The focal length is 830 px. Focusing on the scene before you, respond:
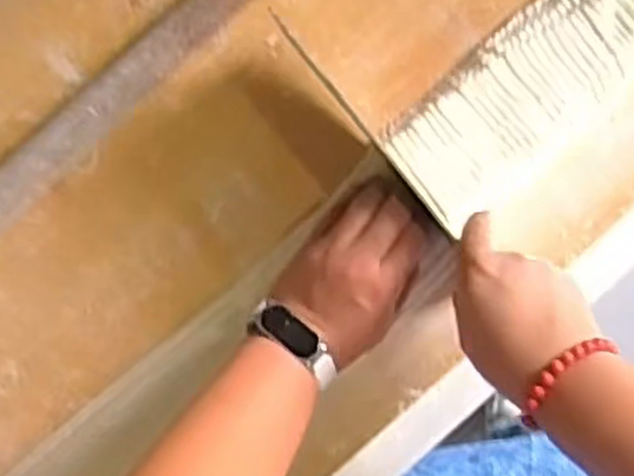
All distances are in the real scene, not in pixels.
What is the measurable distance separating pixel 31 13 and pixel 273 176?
0.213 m

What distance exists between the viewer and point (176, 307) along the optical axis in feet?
2.025

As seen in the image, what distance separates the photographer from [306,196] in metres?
0.605

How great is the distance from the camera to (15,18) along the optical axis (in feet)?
2.050

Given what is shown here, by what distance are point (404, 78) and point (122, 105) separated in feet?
0.655

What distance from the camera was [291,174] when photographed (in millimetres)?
606

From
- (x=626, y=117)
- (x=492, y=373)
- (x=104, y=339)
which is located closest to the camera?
(x=492, y=373)

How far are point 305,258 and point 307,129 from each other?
0.111 metres

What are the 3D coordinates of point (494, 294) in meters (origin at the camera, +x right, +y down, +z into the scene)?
(0.105, 0.033, 0.478)

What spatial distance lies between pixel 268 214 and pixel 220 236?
0.038 metres

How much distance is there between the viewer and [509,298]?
473 mm

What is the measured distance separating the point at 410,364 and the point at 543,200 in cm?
15.1

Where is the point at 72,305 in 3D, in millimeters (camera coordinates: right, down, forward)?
(-170, 46, 627)

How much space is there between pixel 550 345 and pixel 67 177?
0.353 metres

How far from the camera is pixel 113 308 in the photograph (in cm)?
62.3

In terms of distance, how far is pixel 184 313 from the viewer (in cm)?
61.7

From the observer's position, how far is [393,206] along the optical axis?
53.0cm

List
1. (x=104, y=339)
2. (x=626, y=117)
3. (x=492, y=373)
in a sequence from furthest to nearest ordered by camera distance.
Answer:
(x=104, y=339), (x=626, y=117), (x=492, y=373)

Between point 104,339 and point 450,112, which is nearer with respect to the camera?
point 450,112

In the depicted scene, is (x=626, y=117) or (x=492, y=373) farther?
(x=626, y=117)

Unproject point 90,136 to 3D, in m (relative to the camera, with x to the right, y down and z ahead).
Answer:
(-0.154, -0.073, 0.600)

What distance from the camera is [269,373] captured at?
0.503 m
